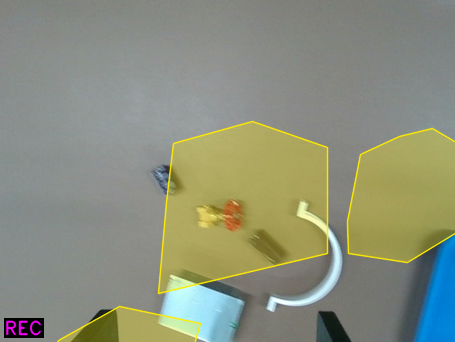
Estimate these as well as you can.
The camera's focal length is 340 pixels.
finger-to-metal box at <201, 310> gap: 17.4 inches
